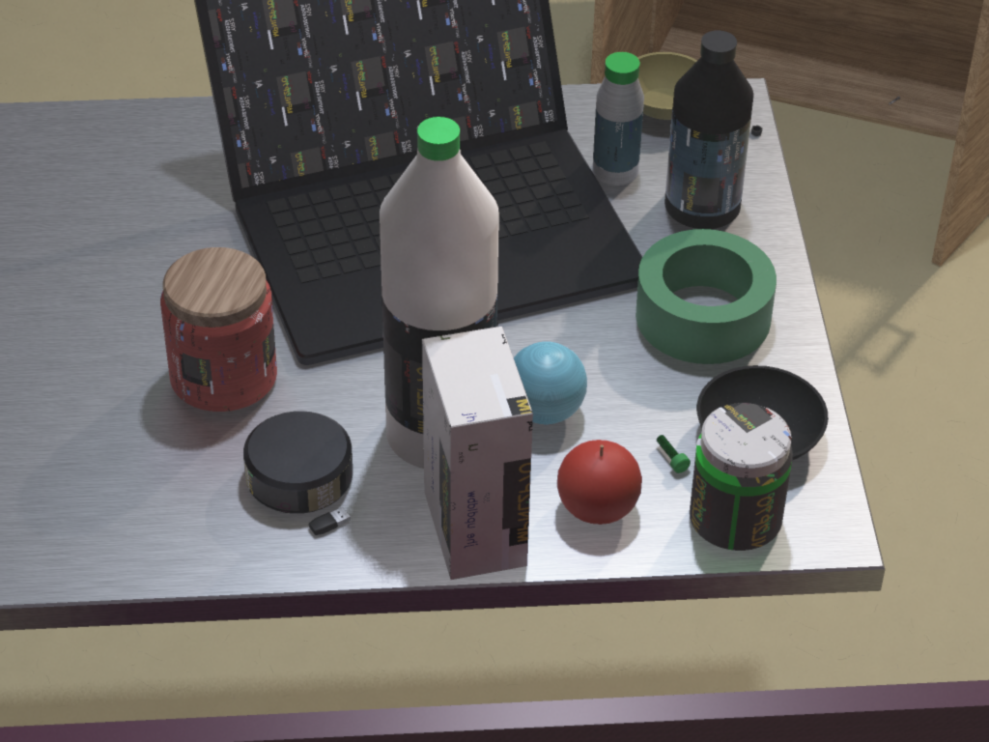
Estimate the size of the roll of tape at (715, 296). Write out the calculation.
Physical size ≈ 11.2 cm
Edges: (638, 290), (772, 302)
Size in the image = √((772 − 638)² + (302 − 290)²) = 135 px
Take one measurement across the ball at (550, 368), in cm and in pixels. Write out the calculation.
Physical size ≈ 6.3 cm
Edges: (542, 342), (566, 418)
Size in the image = √((566 − 542)² + (418 − 342)²) = 80 px
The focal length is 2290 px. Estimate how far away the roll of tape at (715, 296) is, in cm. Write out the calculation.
Depth = focal length × physical size / size in the image = 2290 × 11.2 / 135 = 190.0 cm
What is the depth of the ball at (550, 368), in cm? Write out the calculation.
Depth = focal length × physical size / size in the image = 2290 × 6.3 / 80 = 180.3 cm
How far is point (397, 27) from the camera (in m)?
2.037
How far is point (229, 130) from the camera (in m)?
2.014
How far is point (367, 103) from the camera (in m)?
2.045
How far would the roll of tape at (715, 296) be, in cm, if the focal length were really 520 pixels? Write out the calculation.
Depth = focal length × physical size / size in the image = 520 × 11.2 / 135 = 43.1 cm
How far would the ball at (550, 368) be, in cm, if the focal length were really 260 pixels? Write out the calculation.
Depth = focal length × physical size / size in the image = 260 × 6.3 / 80 = 20.5 cm
